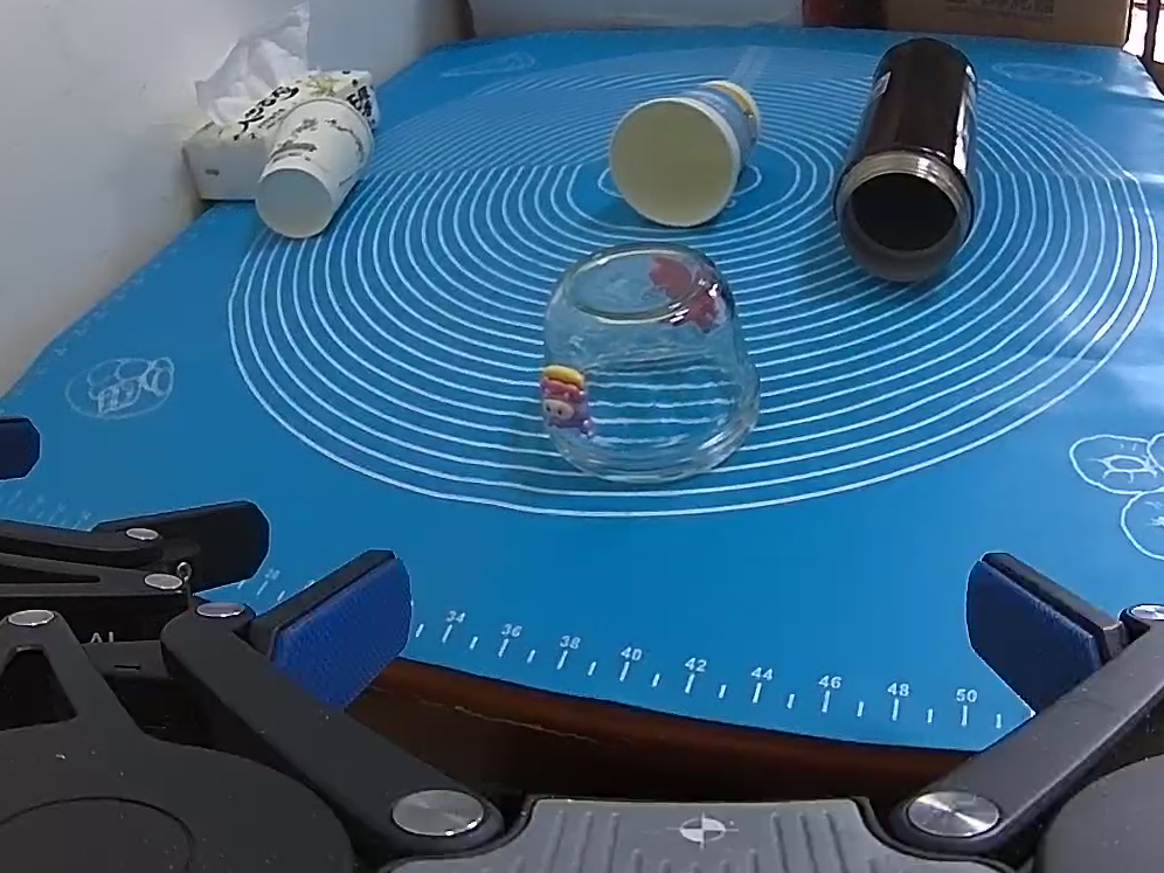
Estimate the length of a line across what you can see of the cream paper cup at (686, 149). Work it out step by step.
True span: about 6.8 cm
Endpoints: (670, 94), (708, 220)
Apparent span = sqrt((708 - 670)^2 + (220 - 94)^2) = 132 px
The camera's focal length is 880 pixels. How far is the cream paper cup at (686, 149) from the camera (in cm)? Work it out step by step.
Depth = focal length * true span / apparent span = 880 * 6.8 / 132 = 45.3 cm
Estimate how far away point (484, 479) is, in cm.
31.5
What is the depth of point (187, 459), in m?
0.33
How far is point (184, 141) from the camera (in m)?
0.54
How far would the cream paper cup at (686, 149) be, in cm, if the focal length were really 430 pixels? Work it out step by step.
Depth = focal length * true span / apparent span = 430 * 6.8 / 132 = 22.2 cm
